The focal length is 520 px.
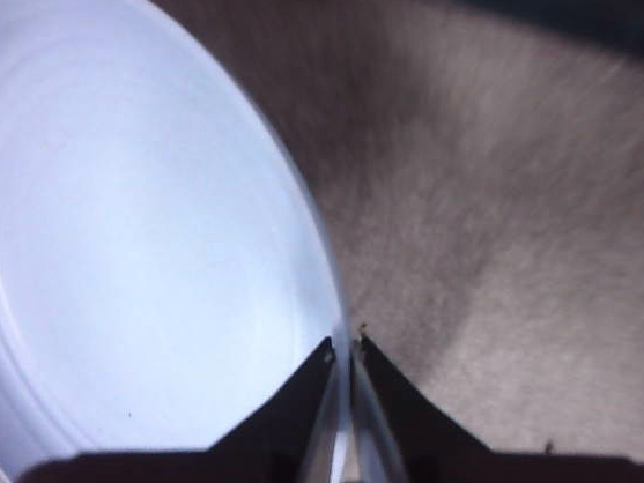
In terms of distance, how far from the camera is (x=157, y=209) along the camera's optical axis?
16.7 cm

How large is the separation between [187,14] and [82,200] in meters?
0.072

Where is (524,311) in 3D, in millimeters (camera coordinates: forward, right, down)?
(165, 65, 22)

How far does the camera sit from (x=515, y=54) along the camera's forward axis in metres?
0.152

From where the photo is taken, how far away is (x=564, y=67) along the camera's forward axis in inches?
5.84

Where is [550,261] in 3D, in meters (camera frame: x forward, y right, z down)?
(0.159, 0.071, 0.006)

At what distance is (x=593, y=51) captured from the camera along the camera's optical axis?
145mm

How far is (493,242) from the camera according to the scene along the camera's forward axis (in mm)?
164

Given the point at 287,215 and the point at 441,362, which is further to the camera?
the point at 441,362

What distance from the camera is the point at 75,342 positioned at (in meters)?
0.197

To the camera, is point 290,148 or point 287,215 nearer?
point 287,215

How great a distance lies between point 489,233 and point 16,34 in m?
0.153

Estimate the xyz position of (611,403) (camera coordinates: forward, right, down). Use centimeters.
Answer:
(16.2, 9.2, 5.2)

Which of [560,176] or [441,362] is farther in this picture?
[441,362]

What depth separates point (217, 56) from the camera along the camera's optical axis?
0.592 ft

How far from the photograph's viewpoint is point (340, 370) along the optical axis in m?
0.118

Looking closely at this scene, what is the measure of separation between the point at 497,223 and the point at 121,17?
0.122 m

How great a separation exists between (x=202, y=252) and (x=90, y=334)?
6.3cm

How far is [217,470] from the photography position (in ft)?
0.183

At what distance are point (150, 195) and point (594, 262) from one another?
13.9 cm

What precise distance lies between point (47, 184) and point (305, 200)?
102 millimetres
